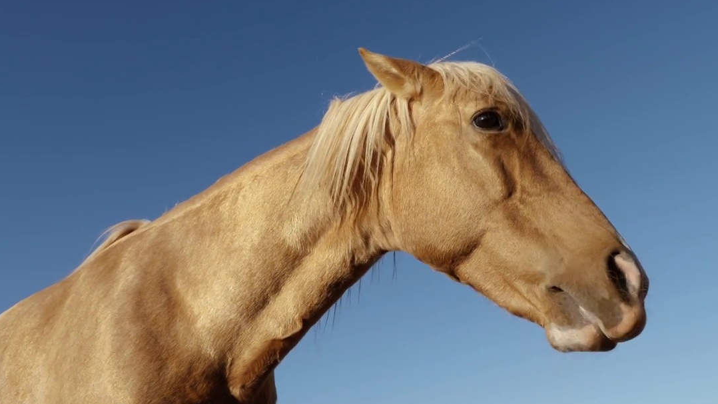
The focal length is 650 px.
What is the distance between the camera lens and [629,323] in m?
2.79

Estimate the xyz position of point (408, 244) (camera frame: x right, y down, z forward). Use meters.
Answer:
(0.27, 0.23, 3.50)

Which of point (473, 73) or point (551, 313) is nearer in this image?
point (551, 313)

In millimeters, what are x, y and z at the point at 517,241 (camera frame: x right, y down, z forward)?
(785, 193, 3211)

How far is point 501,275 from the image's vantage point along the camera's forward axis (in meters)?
3.25

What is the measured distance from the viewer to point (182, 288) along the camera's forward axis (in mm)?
3500

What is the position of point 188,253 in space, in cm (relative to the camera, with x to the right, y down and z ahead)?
(-94, 28, 361)

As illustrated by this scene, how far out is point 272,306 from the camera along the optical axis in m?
3.42

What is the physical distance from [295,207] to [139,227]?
1.27 metres

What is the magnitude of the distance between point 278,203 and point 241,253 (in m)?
0.35

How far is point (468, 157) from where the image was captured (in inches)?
135

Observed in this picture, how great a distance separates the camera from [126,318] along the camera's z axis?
3.34 metres

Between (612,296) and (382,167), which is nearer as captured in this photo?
(612,296)

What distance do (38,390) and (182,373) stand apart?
911mm

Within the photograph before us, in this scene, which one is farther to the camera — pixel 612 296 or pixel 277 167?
pixel 277 167

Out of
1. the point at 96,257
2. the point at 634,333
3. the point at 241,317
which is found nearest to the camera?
the point at 634,333

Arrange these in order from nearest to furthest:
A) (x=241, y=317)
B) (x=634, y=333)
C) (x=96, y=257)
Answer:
1. (x=634, y=333)
2. (x=241, y=317)
3. (x=96, y=257)

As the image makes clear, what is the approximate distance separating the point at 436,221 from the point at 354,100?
0.97 meters

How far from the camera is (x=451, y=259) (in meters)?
3.41

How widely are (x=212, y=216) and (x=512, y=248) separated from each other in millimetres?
1699

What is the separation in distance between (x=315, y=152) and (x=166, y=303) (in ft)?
3.73

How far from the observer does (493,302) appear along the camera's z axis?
3.36 meters

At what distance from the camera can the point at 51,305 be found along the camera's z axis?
12.7 ft
